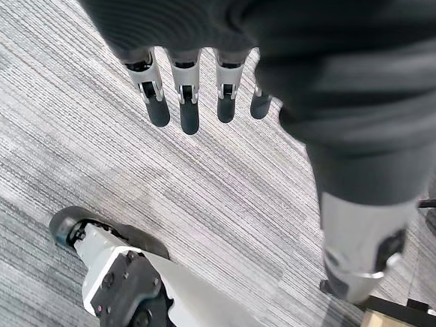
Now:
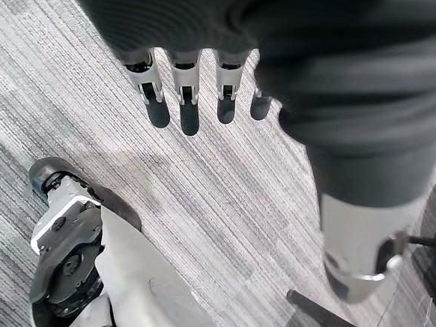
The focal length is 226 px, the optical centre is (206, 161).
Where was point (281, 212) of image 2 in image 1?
[297, 207]
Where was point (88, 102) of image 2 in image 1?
[90, 144]
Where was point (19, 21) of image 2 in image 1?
[4, 78]
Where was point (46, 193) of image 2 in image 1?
[72, 245]
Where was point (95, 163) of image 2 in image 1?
[111, 203]
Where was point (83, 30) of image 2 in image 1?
[70, 74]
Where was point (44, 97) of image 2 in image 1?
[46, 149]
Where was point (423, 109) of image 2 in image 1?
on the gripper
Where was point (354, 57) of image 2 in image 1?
on the gripper
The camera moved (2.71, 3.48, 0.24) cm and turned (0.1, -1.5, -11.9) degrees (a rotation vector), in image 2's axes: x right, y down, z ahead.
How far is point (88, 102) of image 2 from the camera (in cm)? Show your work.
In image 1: (90, 144)
Lens distortion: small
Without the rotation = (90, 144) rotated by (-0.1, 1.5, 11.9) degrees = (103, 122)
Shift in y = 122 - 102 = 20 px
Pixels from centre = 122 - 161 = -39 px
Depth = (focal length * move down - pixels from centre * move ahead) / shift = (226 * 3.48 - (-39) * 0.24) / 20 = (786.48 - (-9.36)) / 20 = 795.84 / 20 = 39.8 cm
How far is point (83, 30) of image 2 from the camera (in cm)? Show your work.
In image 1: (70, 74)
Lens distortion: small
Without the rotation = (70, 74) rotated by (-0.1, 1.5, 11.9) degrees = (98, 50)
Shift in y = 50 - 30 = 20 px
Pixels from centre = 50 - 161 = -111 px
Depth = (focal length * move down - pixels from centre * move ahead) / shift = (226 * 3.48 - (-111) * 0.24) / 20 = (786.48 - (-26.64)) / 20 = 813.12 / 20 = 40.7 cm
